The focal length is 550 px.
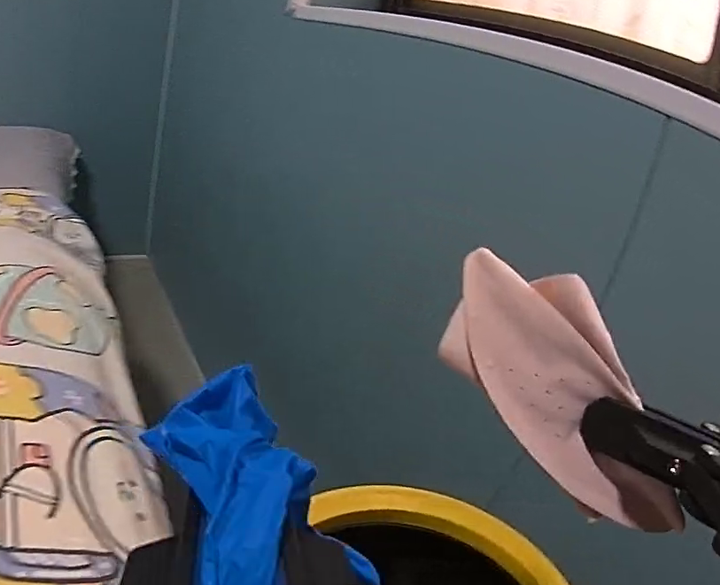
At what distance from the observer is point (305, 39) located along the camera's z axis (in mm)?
801

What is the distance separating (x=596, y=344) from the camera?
0.586 feet

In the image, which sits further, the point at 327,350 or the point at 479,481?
the point at 327,350

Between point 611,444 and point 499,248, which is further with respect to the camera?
point 499,248

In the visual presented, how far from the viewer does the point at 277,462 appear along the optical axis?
0.347ft

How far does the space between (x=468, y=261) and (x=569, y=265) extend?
288 mm

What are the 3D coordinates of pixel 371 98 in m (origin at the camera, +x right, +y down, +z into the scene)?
(0.024, -0.248, 0.672)

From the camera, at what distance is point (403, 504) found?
0.371m

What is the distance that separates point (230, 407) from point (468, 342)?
0.100 meters

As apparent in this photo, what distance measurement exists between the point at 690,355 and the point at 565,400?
0.245m

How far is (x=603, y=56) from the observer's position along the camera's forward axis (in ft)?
1.830

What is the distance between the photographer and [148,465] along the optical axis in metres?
0.425

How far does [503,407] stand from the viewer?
0.602 feet

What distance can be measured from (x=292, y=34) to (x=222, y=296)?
58.0cm

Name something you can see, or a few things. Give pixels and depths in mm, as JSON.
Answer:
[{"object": "yellow-rimmed bin", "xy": [524, 551], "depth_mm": 359}, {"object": "crumpled blue glove", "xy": [231, 471], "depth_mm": 101}, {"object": "pink cloth", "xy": [524, 383], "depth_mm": 183}]

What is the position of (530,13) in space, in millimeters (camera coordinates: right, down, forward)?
(253, -383, 657)

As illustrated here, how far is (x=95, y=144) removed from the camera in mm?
1472
